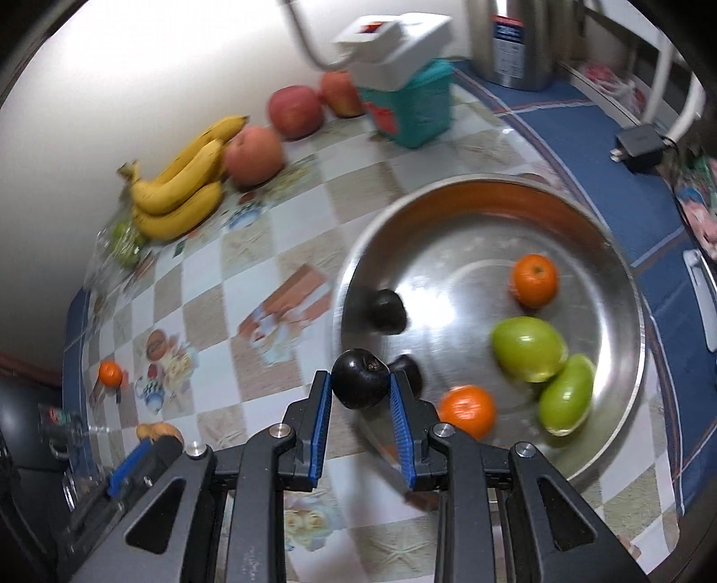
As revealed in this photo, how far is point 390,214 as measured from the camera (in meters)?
0.190

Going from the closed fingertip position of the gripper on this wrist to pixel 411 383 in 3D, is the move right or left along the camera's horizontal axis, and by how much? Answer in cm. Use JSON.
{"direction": "right", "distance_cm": 3.4}

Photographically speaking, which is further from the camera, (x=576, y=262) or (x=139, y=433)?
(x=139, y=433)

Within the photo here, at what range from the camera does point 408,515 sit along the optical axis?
0.155 metres

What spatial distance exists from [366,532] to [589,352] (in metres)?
0.215

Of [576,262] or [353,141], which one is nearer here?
[576,262]

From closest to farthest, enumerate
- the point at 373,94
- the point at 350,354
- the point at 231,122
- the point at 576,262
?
1. the point at 350,354
2. the point at 576,262
3. the point at 373,94
4. the point at 231,122

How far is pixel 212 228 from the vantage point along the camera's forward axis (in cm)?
29.1

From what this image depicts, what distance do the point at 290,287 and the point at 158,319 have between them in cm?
20.1

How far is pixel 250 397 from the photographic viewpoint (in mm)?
217

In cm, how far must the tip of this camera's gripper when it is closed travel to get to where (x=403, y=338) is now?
7.5

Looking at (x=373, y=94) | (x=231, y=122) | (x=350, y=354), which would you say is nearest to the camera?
(x=350, y=354)

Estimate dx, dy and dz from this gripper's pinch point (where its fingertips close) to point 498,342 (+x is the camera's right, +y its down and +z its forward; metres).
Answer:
(0.088, -0.015, 0.027)

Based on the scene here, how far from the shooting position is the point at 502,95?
0.240m

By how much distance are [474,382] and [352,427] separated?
93 mm

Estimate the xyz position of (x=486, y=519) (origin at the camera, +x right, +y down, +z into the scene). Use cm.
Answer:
(2.9, 4.7, 4.3)

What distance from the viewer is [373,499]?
16.5 cm

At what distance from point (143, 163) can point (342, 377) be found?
18.69 inches

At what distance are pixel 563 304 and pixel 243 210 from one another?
0.329 m

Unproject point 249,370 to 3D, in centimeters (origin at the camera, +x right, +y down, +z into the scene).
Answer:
(-9.4, 5.4, 22.4)

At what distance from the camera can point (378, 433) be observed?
6.15 inches

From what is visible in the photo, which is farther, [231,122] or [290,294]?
[231,122]

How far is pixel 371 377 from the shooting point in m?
0.112

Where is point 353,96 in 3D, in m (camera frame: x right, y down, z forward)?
(-0.004, -0.249, 0.253)

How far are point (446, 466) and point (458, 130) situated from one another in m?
0.306

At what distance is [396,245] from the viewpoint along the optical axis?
200 millimetres

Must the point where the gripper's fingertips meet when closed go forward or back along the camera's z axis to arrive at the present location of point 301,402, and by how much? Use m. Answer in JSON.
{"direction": "back", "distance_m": 0.033}
